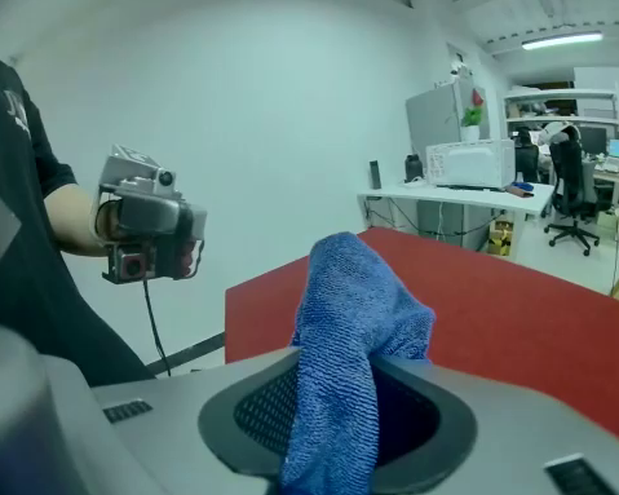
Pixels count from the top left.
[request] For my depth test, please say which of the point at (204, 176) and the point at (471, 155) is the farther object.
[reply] The point at (204, 176).
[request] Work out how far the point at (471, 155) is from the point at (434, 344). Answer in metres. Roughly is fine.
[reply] 1.04 m.
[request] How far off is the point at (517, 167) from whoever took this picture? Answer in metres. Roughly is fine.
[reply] 1.47 m.
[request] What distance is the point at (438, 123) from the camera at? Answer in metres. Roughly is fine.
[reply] 1.22 m.
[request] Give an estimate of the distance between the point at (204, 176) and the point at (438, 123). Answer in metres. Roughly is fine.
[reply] 1.77 m.
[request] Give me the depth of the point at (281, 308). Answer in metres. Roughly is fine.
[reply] 0.45 m.
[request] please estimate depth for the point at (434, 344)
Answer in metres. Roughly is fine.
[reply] 0.25 m.
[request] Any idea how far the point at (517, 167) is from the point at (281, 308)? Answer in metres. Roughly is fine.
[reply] 2.96 m.
